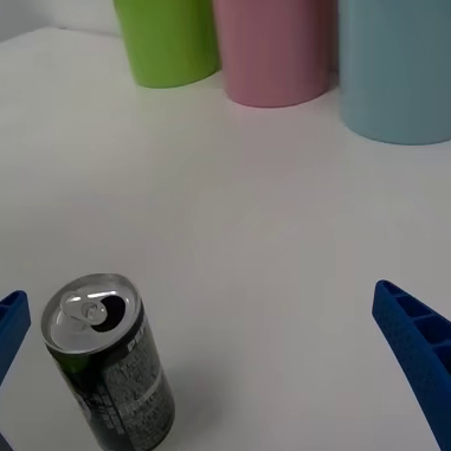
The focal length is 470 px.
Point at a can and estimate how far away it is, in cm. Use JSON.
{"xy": [110, 366], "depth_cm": 23.1}
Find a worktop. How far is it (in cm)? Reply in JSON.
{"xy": [217, 176], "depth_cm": 51.0}
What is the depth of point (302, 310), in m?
0.34
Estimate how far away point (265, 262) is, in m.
0.39
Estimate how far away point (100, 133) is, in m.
0.64
